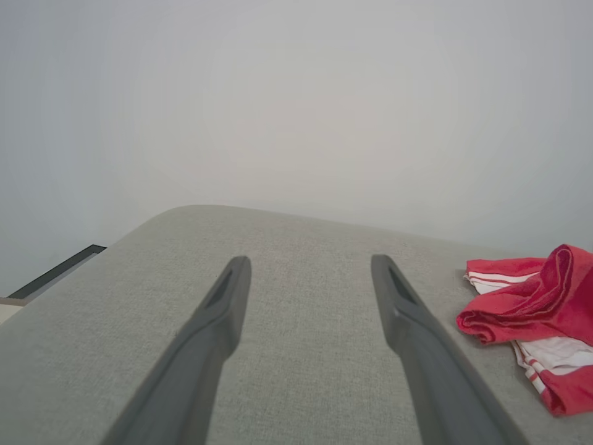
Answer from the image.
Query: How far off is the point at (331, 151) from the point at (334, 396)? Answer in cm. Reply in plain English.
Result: 57.2 centimetres or so.
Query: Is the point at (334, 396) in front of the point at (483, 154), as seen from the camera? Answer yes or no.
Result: yes
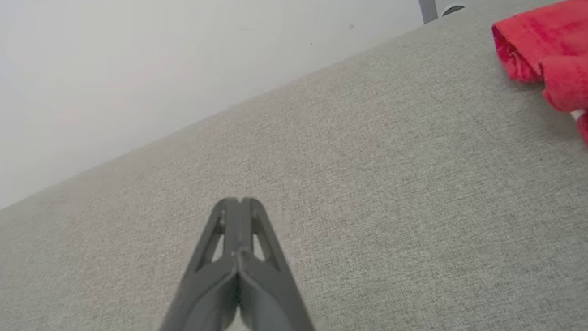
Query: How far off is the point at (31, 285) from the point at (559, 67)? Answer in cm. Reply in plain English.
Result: 39.2 centimetres or so.
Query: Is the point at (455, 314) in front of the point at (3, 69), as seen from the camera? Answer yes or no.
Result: yes
